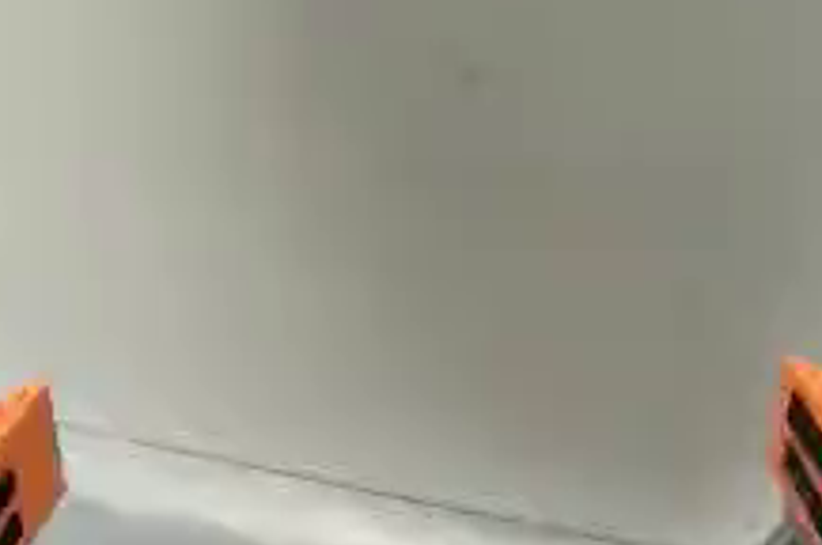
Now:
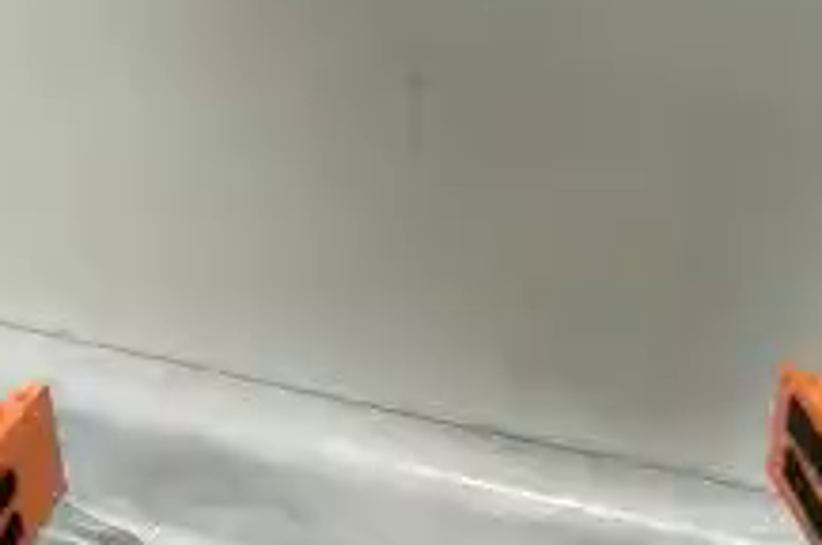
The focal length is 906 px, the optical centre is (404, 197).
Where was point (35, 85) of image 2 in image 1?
[73, 179]
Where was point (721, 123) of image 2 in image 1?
[686, 200]
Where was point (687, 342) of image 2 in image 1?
[670, 415]
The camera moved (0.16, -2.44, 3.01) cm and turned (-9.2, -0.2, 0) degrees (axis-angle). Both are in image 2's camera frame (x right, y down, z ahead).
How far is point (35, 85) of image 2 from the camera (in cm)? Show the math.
Same point in image 1: (73, 179)
Lens distortion: small
Corrected for the turn = (73, 179) rotated by (9.2, 0.2, 0) degrees = (71, 32)
Disparity in y = 32 - 85 = -53 px
Pixels from centre = 32 - 197 = -165 px
Depth = (focal length * move down - pixels from centre * move ahead) / disparity = (906 * (-2.44) - (-165) * 3.01) / (-53) = (-2210.64 - (-496.65)) / (-53) = -1713.99 / (-53) = 32.3 cm
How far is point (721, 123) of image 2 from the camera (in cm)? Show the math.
Same point in image 1: (686, 200)
Lens distortion: small
Corrected for the turn = (686, 200) rotated by (9.2, 0.2, 0) degrees = (693, 53)
Disparity in y = 53 - 123 = -70 px
Pixels from centre = 53 - 197 = -144 px
Depth = (focal length * move down - pixels from centre * move ahead) / disparity = (906 * (-2.44) - (-144) * 3.01) / (-70) = (-2210.64 - (-433.44)) / (-70) = -1777.2 / (-70) = 25.4 cm
